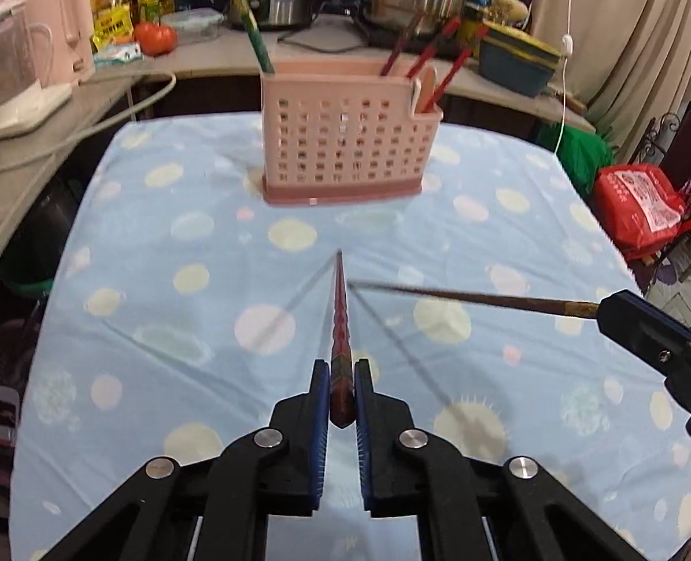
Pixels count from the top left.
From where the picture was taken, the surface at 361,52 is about 707 millimeters away.
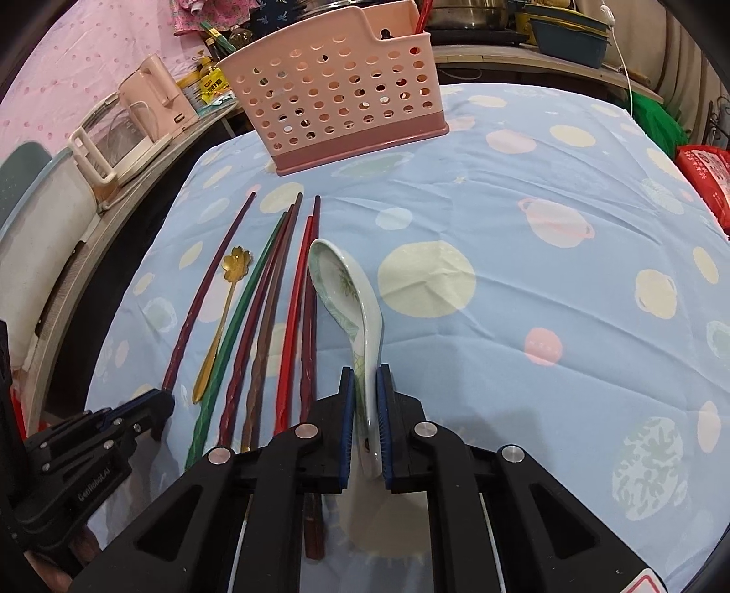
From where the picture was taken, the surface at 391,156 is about 227 millimeters away.
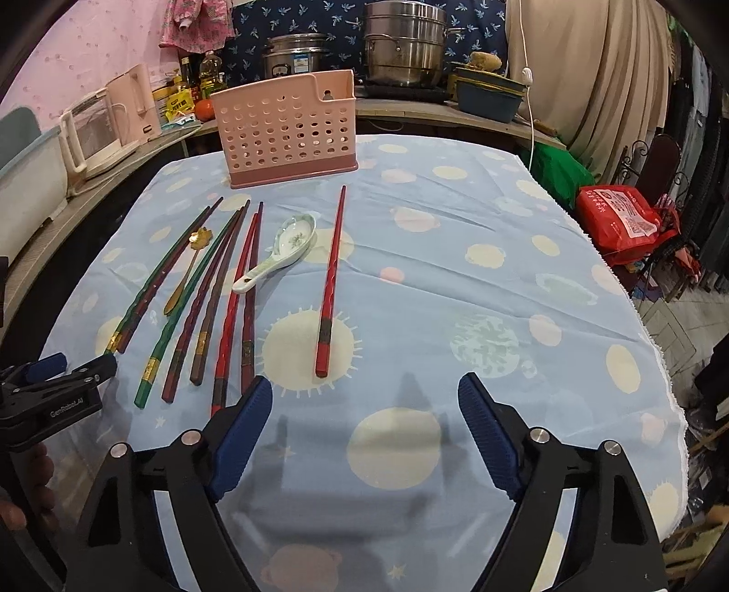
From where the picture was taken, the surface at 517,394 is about 156 millimeters away.
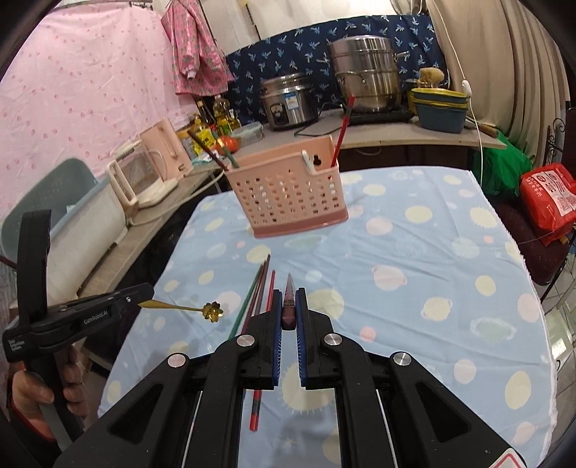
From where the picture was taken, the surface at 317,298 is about 295 millimeters away.
